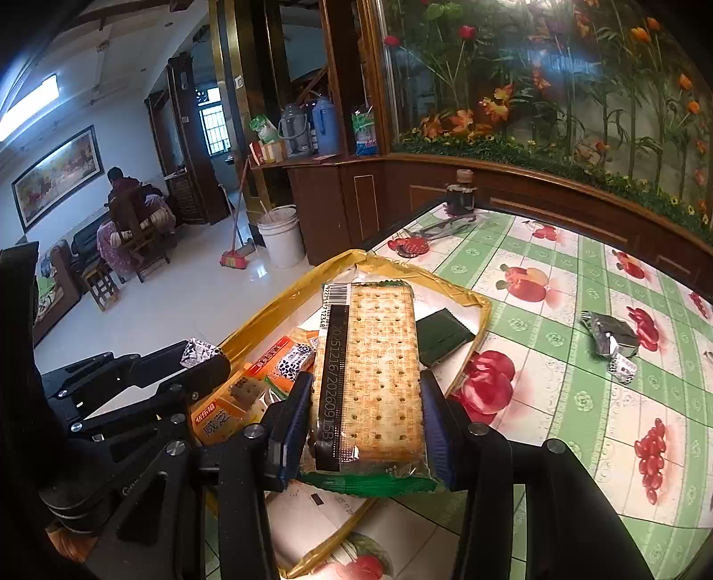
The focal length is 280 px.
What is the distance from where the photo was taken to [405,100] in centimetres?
106.8

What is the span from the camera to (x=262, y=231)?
5.819ft

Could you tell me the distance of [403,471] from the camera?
3.39 inches

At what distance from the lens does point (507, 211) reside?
0.506 m

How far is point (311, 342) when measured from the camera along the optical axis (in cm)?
23.8

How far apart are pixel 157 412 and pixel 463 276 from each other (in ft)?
1.172

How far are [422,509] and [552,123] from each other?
51.33 inches

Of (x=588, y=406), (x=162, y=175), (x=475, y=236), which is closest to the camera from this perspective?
(x=588, y=406)

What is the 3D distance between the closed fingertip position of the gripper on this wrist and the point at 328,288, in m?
0.052

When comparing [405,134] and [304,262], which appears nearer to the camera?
[405,134]

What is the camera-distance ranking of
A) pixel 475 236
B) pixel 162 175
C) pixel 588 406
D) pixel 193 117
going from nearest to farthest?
1. pixel 588 406
2. pixel 475 236
3. pixel 193 117
4. pixel 162 175

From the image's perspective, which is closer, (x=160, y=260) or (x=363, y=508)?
(x=363, y=508)

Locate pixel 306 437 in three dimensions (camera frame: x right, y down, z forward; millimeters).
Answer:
(-21, 48, 92)

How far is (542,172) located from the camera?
875 mm

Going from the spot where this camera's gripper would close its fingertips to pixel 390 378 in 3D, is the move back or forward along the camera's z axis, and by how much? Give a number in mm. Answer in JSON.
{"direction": "back", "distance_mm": 21}

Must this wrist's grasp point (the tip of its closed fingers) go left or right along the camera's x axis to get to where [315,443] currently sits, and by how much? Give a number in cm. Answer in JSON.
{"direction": "left", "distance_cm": 1.9}

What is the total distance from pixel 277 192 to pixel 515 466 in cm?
215.4

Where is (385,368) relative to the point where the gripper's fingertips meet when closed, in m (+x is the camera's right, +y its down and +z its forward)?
(0.008, -0.011, -0.018)

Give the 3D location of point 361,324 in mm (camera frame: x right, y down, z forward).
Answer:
(-1, 8, 126)

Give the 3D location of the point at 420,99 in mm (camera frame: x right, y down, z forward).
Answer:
(272, -999, 1024)

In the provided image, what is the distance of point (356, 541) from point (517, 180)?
4.058 ft

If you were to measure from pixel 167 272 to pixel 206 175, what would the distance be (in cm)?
147.2

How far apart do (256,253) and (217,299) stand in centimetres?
61.2

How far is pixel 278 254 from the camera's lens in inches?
72.95

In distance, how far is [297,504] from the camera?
0.522 ft

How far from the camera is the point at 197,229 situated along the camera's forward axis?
3.128 meters

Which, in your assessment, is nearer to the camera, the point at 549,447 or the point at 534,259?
the point at 549,447
